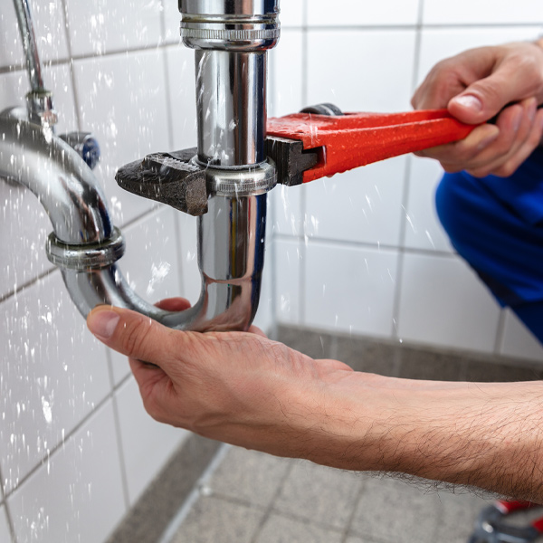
### Give me the longest visible dimension of the pipe connector ring at (85, 252). Measure in cm.
4.1 cm.

### Measured side to side, is the vertical chrome pipe at (231, 107) larger than 6.1 cm? Reply YES or NO.
NO.

